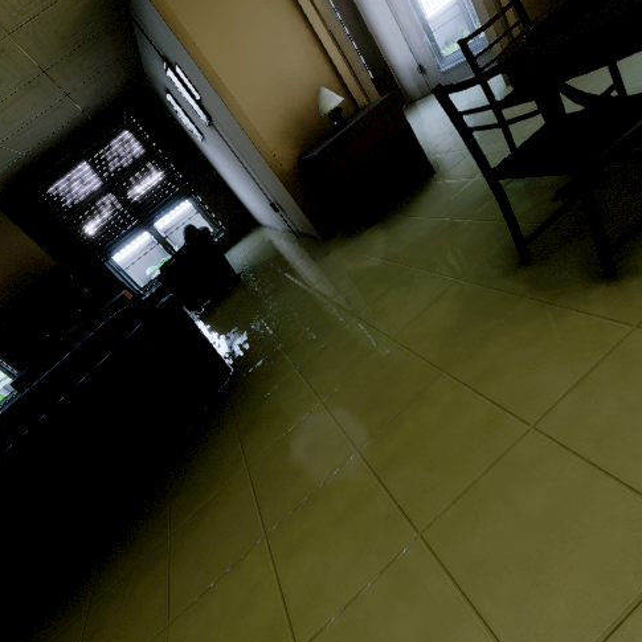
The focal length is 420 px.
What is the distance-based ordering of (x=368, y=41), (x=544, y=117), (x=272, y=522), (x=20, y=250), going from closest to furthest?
(x=544, y=117)
(x=272, y=522)
(x=20, y=250)
(x=368, y=41)

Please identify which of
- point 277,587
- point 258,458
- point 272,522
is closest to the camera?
point 277,587

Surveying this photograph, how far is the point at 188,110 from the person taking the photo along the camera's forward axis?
571cm

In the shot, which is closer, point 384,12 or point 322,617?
point 322,617

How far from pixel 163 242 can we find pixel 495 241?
6.70 metres

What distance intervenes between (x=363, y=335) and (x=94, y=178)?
21.6 feet

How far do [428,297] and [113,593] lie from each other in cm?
217

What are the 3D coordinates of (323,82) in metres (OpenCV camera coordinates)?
(0.04, -2.29, 4.13)

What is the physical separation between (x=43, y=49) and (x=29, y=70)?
1.01 ft

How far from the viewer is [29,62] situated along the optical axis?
406 cm

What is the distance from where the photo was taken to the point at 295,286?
3954 millimetres

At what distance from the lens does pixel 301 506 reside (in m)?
1.72

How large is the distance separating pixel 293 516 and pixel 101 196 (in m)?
7.20

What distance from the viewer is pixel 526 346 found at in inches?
63.6

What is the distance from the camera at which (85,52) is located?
15.2 feet

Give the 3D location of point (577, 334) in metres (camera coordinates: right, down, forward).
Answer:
(0.95, 0.05, 1.50)

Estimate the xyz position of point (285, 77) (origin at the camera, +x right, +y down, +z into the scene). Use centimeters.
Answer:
(-31, -227, 403)

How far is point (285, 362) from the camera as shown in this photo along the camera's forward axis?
286 cm

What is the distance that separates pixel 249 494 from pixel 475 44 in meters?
6.93

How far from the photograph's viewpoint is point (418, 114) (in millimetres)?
6869

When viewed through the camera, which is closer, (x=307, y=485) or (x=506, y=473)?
(x=506, y=473)

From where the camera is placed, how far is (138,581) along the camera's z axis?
2019mm

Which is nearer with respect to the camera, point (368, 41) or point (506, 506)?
point (506, 506)
